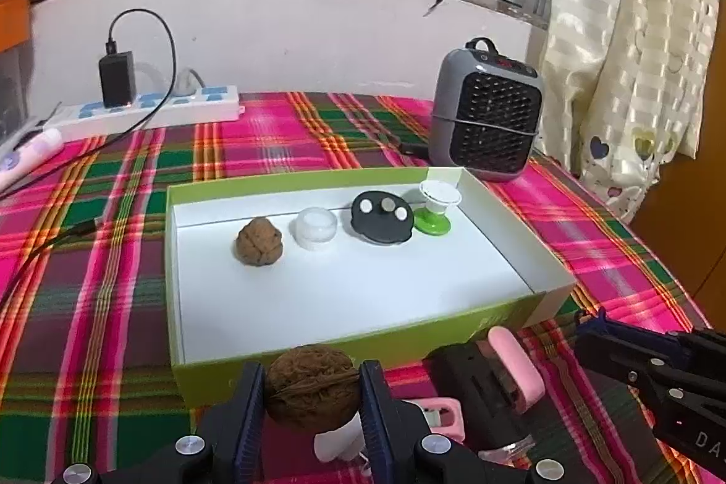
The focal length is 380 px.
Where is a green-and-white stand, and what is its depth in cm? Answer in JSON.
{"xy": [438, 208], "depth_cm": 27.0}
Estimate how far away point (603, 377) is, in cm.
19.1
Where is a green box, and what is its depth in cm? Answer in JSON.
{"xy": [219, 381], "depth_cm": 15.4}
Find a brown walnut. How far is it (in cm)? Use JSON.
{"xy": [311, 396], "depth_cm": 10.5}
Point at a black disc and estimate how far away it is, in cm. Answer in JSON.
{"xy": [382, 217], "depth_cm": 26.3}
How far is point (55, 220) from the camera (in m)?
0.26
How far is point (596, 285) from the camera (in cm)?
25.8
